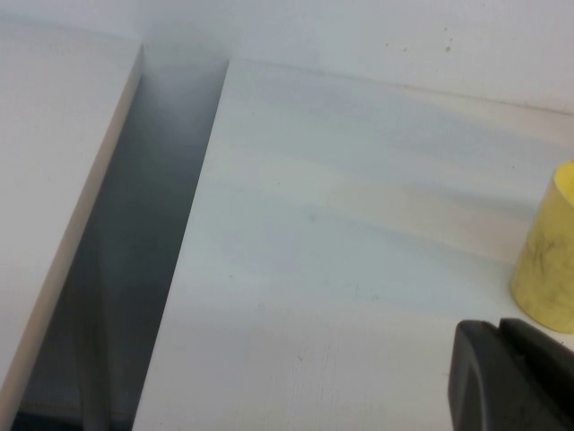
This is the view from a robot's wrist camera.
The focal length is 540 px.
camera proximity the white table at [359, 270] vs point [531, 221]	the white table at [359, 270]
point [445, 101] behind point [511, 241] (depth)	18.4 cm
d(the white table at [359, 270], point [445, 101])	31.3 cm
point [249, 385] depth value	28.8 cm
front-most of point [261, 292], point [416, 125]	point [261, 292]
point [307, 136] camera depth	49.9 cm
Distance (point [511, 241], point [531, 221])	3.9 cm
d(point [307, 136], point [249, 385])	27.1 cm
